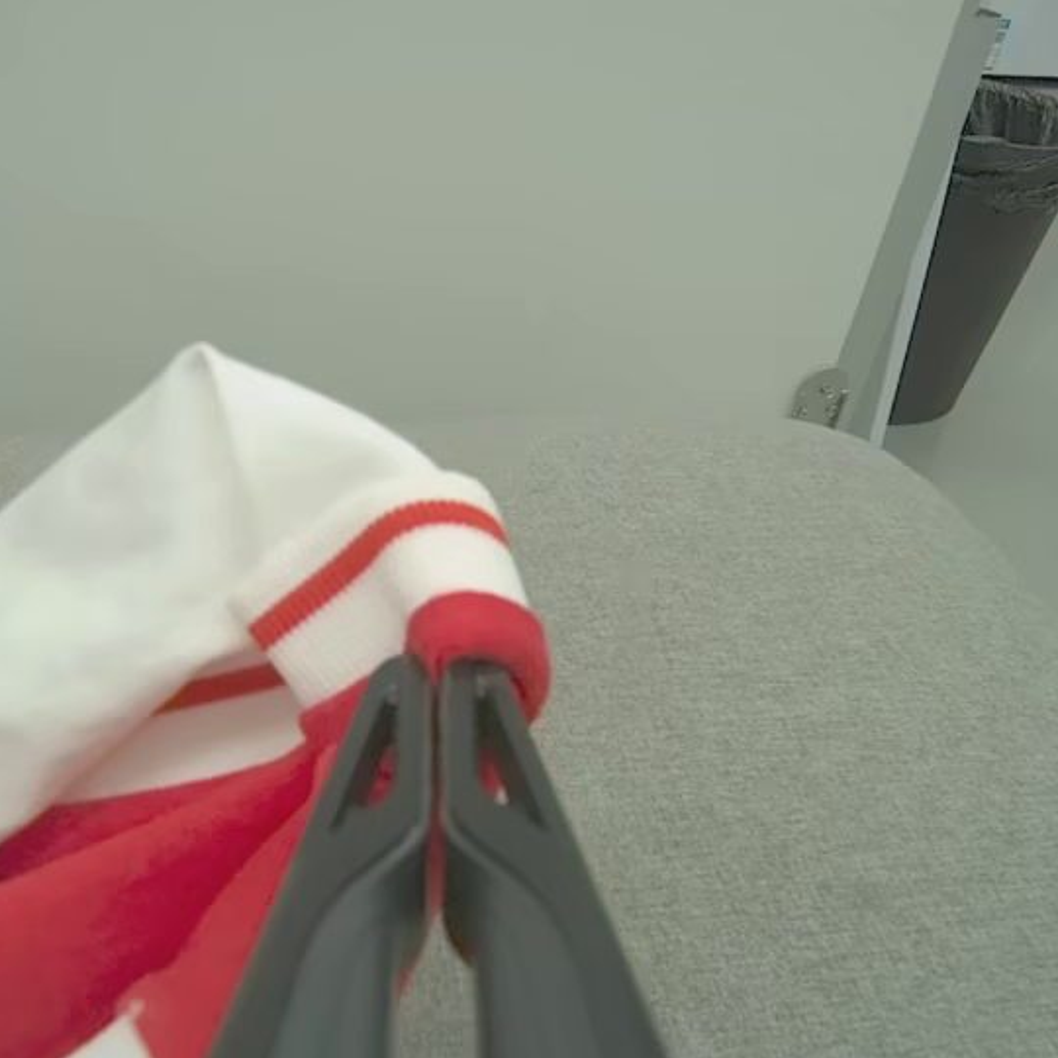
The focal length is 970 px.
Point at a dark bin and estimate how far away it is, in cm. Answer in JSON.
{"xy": [1031, 149], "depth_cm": 87.3}
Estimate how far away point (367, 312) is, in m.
0.618
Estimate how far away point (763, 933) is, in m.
0.217
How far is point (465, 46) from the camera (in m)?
0.521
